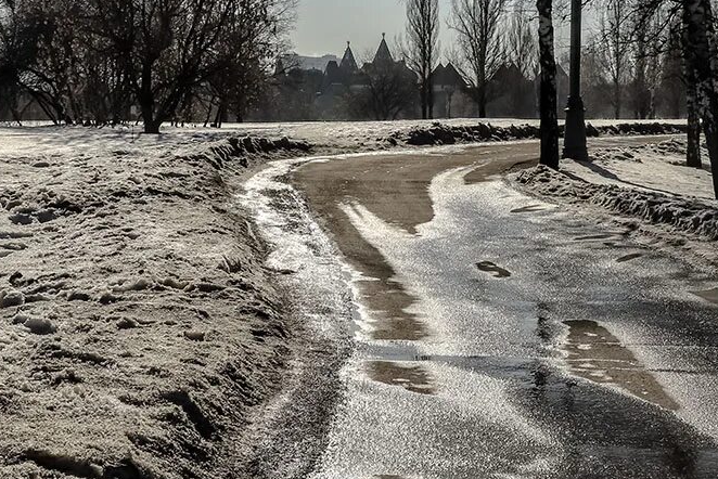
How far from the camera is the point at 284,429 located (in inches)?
233

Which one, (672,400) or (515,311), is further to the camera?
(515,311)

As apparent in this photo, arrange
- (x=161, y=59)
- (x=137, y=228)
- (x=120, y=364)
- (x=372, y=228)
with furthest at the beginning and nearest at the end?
(x=161, y=59) → (x=372, y=228) → (x=137, y=228) → (x=120, y=364)

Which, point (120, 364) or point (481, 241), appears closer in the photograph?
point (120, 364)

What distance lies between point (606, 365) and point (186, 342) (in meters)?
2.99

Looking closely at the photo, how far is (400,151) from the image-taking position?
2702 centimetres

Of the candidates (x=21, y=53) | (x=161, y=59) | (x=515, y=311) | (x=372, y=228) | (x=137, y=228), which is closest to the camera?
(x=515, y=311)

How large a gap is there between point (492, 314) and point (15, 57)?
168 feet

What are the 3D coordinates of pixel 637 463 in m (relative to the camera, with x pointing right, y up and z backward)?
(1.46, -1.17, -5.34)

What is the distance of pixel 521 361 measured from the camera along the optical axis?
7370 millimetres

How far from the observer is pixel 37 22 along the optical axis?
51.8 m

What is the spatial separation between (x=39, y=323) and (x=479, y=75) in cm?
5739

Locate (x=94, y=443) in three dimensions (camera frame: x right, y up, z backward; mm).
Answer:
(-1295, -998, -4930)

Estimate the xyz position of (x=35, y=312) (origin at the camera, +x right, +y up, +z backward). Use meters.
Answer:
(-2.35, -0.53, -7.25)

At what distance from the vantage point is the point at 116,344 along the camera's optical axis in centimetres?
664

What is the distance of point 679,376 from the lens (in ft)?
22.8

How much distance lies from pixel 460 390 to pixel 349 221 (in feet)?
23.8

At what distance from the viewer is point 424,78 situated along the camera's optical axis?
69413mm

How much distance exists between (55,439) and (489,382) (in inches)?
121

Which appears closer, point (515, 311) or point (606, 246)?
point (515, 311)

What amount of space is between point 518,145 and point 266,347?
24589 millimetres

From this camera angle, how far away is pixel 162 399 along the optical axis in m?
5.75

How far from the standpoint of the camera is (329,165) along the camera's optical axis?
21419 millimetres
